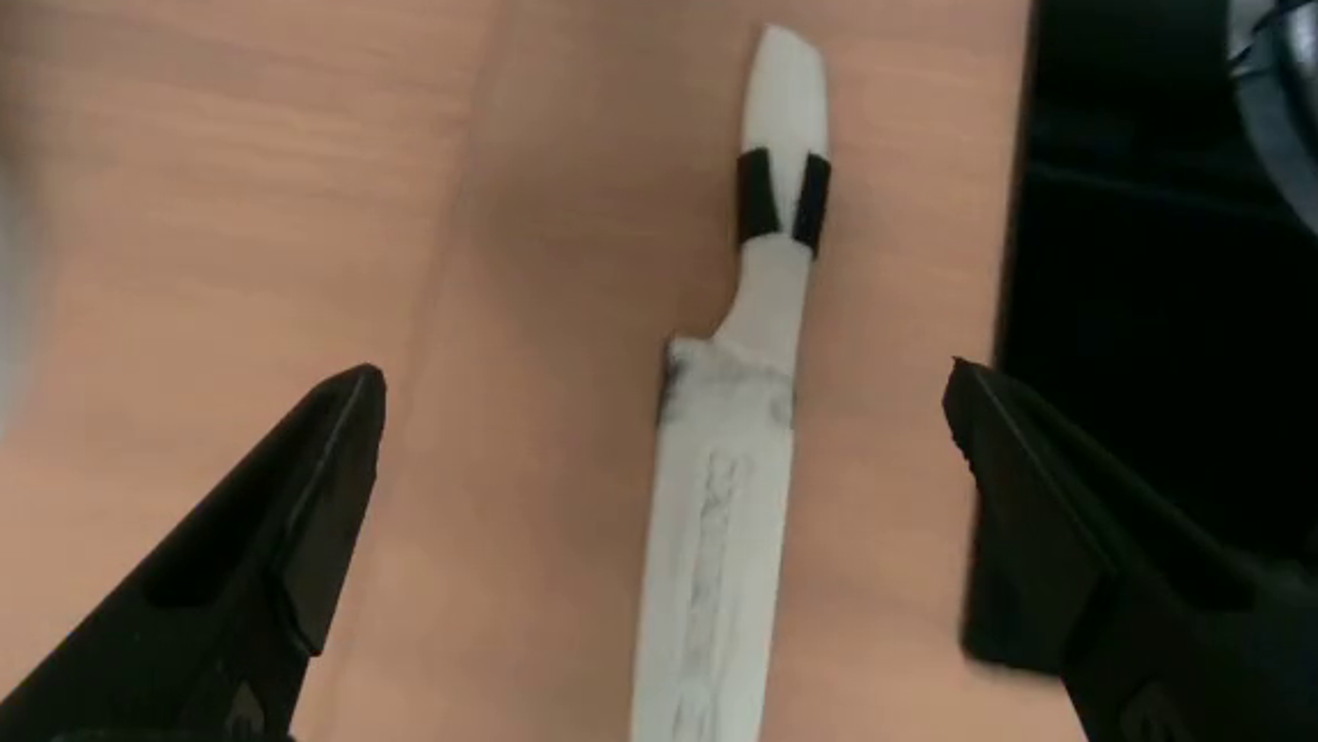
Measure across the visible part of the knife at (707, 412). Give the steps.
Physical size ≈ 4.5 cm
Endpoints: (659, 406), (794, 423)
Apparent size = √((794 − 659)² + (423 − 406)²) = 136 px
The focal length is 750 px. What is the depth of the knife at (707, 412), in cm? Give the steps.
Distance from the camera = focal length × physical size / apparent size = 750 × 4.5 / 136 = 24.8 cm
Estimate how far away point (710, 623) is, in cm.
24.1
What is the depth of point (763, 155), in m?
0.26
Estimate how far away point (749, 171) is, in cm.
26.4
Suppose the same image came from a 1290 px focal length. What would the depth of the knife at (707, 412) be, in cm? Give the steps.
Distance from the camera = focal length × physical size / apparent size = 1290 × 4.5 / 136 = 42.7 cm
